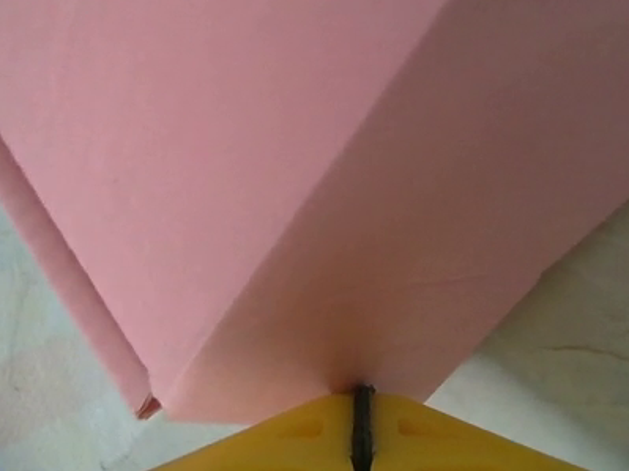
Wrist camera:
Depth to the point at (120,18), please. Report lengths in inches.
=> 3.0 in
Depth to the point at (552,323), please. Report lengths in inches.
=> 3.5 in
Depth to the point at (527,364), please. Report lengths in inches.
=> 3.7 in
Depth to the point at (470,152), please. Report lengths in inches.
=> 2.4 in
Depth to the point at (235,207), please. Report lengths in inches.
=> 2.7 in
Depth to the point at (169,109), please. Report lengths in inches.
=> 2.9 in
